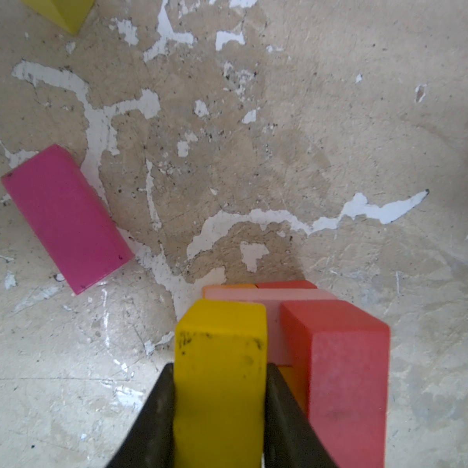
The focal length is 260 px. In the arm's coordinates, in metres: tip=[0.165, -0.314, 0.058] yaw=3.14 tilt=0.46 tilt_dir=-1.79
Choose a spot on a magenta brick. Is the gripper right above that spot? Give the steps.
Magenta brick: at (66, 218)
Where the gripper would land: (216, 383)
Error right in the image ≈ -0.065 m
Error up in the image ≈ 0.057 m
Image right, in the arm's axes = (cos(yaw), sin(yaw)) = (cos(3.14), sin(3.14)) = (-1.000, 0.002)
Image up, in the arm's axes = (-sin(yaw), cos(yaw)) = (-0.002, -1.000)
Move = error right × image right + error up × image up = -0.065 × (-1.000, 0.002) + 0.057 × (-0.002, -1.000) = (0.065, -0.057) m
Target = tip + move = (0.165, -0.314) + (0.065, -0.057) = (0.230, -0.371) m
Length of the move = √(0.065² + (-0.057)²) = 0.086 m
Lined up (within 0.02 m)? 0.086 ≥ 0.02, so no
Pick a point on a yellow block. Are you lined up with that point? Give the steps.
Yellow block: at (221, 332)
Where the gripper would land: (216, 383)
Error right in the image ≈ -0.001 m
Error up in the image ≈ 0.024 m
Image right, in the arm's axes = (cos(yaw), sin(yaw)) = (cos(3.14), sin(3.14)) = (-1.000, 0.002)
Image up, in the arm's axes = (-sin(yaw), cos(yaw)) = (-0.002, -1.000)
Move = error right × image right + error up × image up = -0.001 × (-1.000, 0.002) + 0.024 × (-0.002, -1.000) = (0.001, -0.024) m
Target = tip + move = (0.165, -0.314) + (0.001, -0.024) = (0.166, -0.338) m
Length of the move = √(0.001² + (-0.024)²) = 0.024 m
Lined up (within 0.02 m)? 0.024 ≥ 0.02, so no
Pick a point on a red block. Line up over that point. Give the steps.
Red block: at (344, 365)
Where the gripper would land: (216, 383)
Error right in the image ≈ 0.041 m
Error up in the image ≈ 0.009 m
Image right, in the arm's axes = (cos(yaw), sin(yaw)) = (cos(3.14), sin(3.14)) = (-1.000, 0.002)
Image up, in the arm's axes = (-sin(yaw), cos(yaw)) = (-0.002, -1.000)
Move = error right × image right + error up × image up = 0.041 × (-1.000, 0.002) + 0.009 × (-0.002, -1.000) = (-0.041, -0.009) m
Target = tip + move = (0.165, -0.314) + (-0.041, -0.009) = (0.124, -0.323) m
Length of the move = √((-0.041)² + (-0.009)²) = 0.042 m
Lined up already (within 0.02 m)? 0.042 ≥ 0.02, so no
